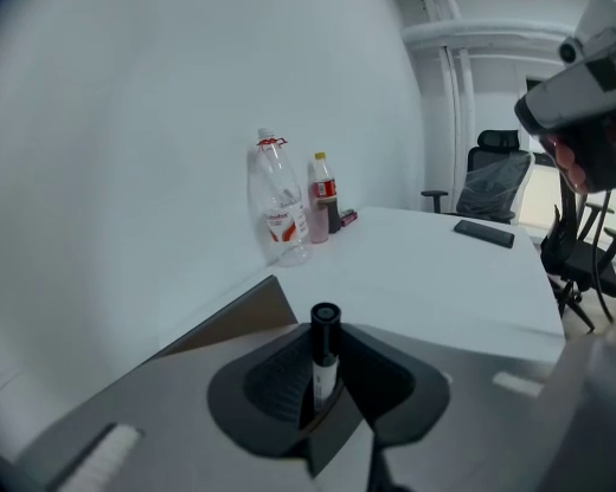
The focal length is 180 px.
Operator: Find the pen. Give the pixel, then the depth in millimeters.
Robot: (326, 347), 97 mm
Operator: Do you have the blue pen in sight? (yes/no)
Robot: no
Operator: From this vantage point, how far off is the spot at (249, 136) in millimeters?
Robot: 320 mm
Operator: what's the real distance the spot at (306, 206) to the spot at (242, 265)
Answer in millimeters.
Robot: 229 mm
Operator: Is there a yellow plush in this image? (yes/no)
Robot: no
